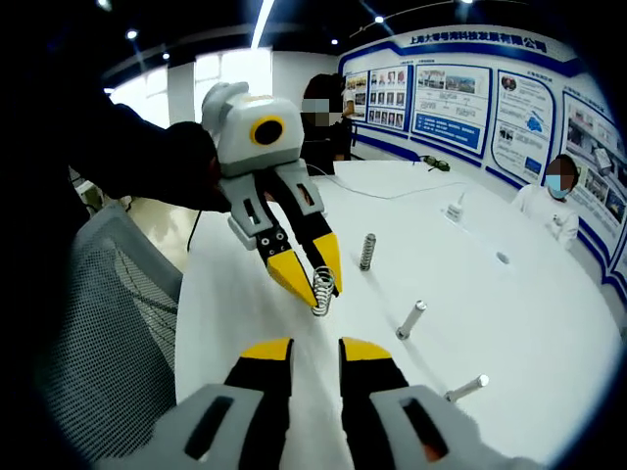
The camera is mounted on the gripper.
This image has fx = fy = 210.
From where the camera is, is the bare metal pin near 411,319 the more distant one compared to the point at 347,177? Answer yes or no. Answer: no
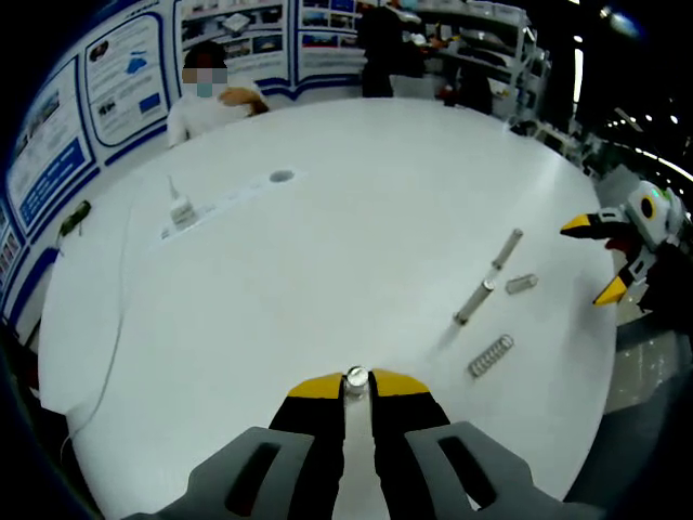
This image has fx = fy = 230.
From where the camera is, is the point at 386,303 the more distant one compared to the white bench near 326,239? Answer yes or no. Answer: no
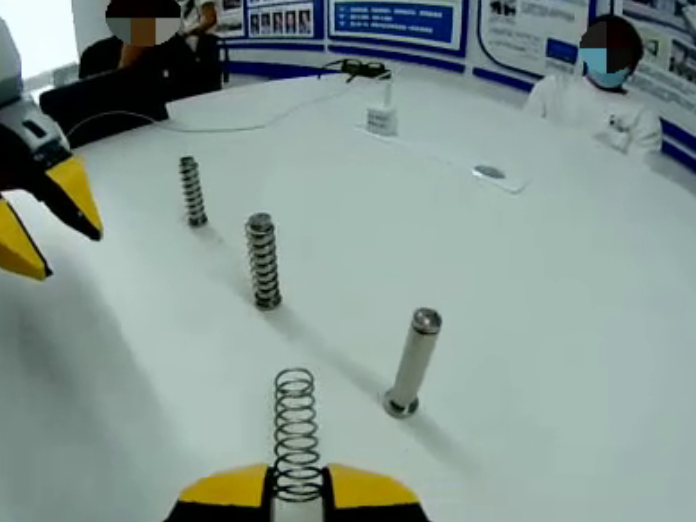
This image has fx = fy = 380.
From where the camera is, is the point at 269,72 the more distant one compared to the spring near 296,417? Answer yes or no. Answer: yes
